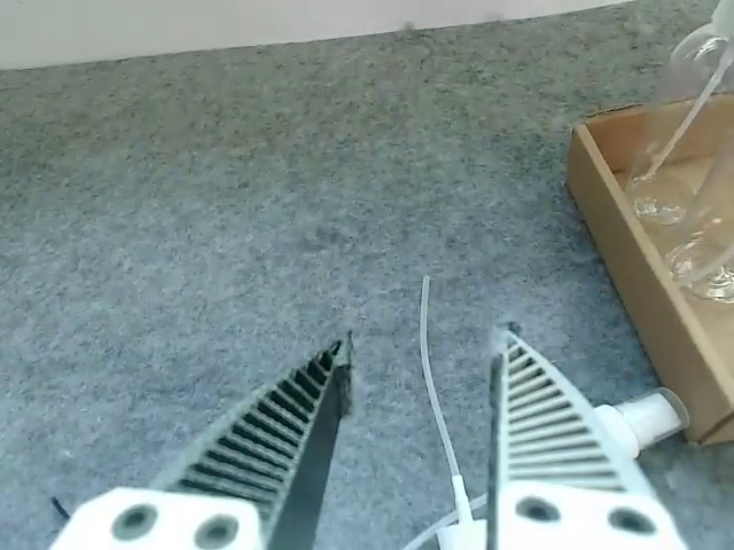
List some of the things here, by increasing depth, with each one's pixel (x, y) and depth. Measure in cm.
1. white spray pump: [564, 472], 8.3 cm
2. cardboard box: [688, 339], 19.0 cm
3. clear plastic bottle: [700, 67], 19.9 cm
4. clear plastic bottle: [702, 260], 24.8 cm

